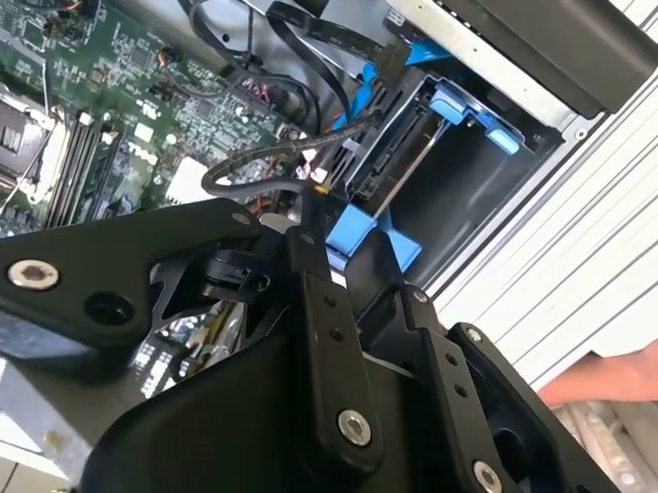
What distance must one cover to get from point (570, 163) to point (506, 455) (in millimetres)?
320

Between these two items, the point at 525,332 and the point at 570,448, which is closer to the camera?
the point at 570,448

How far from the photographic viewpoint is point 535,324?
0.43m

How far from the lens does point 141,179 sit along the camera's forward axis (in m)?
0.36

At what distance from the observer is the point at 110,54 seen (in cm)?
31.7

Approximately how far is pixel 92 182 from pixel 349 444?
0.36m

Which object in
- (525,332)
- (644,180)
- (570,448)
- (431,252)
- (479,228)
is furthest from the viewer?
(525,332)

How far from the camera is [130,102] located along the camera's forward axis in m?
0.33

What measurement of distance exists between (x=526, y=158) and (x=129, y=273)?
191 mm

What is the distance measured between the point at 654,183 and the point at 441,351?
0.36 m

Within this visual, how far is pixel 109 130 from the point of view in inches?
13.25

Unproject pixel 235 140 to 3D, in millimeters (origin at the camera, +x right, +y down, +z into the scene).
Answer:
(-77, -88, 341)

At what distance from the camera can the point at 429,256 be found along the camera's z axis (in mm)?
245

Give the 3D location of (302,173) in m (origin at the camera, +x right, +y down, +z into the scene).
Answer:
(-0.018, -0.053, 0.301)

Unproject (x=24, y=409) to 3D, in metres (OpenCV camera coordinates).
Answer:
(-0.050, 0.027, 0.066)

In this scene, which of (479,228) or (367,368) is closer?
(367,368)

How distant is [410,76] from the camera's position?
19.3 centimetres

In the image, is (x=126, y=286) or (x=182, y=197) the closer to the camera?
(x=126, y=286)

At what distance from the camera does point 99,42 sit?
313mm

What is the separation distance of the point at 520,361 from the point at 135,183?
442mm

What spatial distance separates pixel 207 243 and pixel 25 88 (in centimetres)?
34.6

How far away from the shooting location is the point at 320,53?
0.772ft

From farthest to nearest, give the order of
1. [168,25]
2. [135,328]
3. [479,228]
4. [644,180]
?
[644,180] > [168,25] > [479,228] > [135,328]
